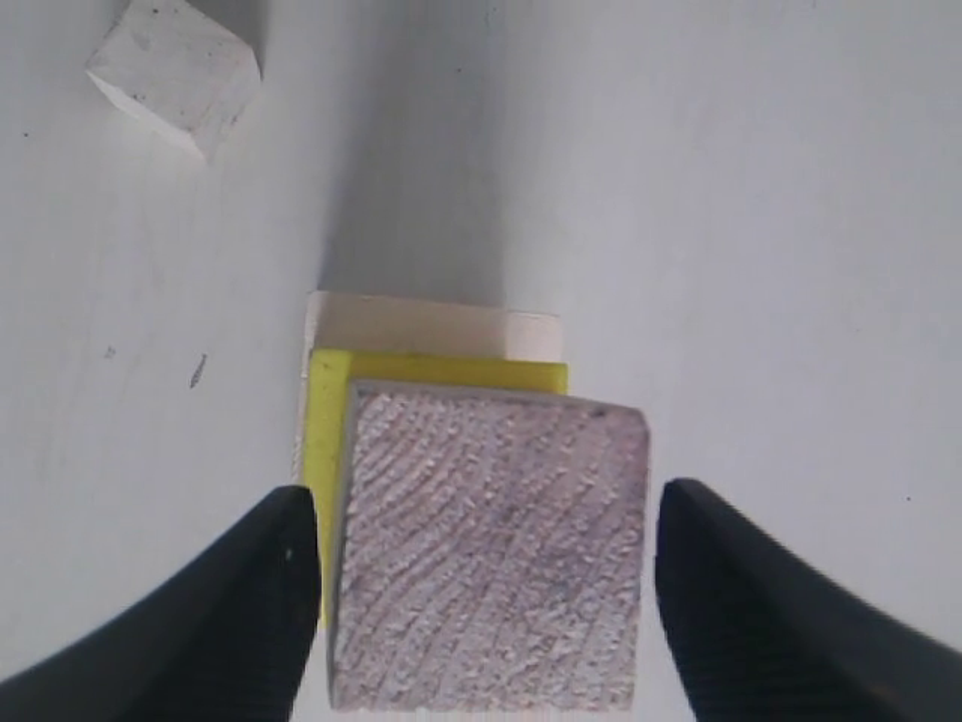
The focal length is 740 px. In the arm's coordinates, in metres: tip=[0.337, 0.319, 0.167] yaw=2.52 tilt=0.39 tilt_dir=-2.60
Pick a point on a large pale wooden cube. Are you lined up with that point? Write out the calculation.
Large pale wooden cube: pixel (169, 66)
Spot straight below the gripper: (488, 539)
Error right in the image ~ -0.085 m
Error up in the image ~ 0.121 m
Image right, in the arm's axes = (cos(yaw), sin(yaw)) = (cos(2.52), sin(2.52)) = (-0.813, 0.582)
Image up, in the arm's axes = (-sin(yaw), cos(yaw)) = (-0.582, -0.813)
Move = error right * image right + error up * image up = -0.085 * (-0.813, 0.582) + 0.121 * (-0.582, -0.813) = (-0.001, -0.148) m
Goal = tip + move = (0.337, 0.319) + (-0.001, -0.148) = (0.336, 0.171) m
Length of the move = sqrt((-0.001)**2 + (-0.148)**2) = 0.148 m
Lined up (within 0.02 m)? 0.148 >= 0.02, so no
